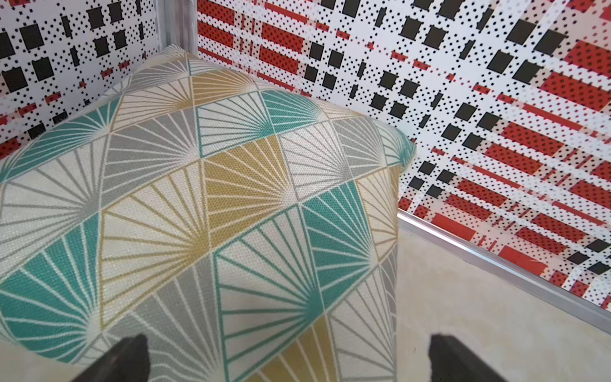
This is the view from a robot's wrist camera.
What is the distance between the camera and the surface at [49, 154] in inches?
8.8 inches

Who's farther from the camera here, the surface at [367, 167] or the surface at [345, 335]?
The surface at [367, 167]

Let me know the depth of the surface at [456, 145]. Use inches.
17.9 inches

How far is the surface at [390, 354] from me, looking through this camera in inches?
8.8 inches

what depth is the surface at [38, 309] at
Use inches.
7.1 inches

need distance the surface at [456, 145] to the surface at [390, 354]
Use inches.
13.0 inches

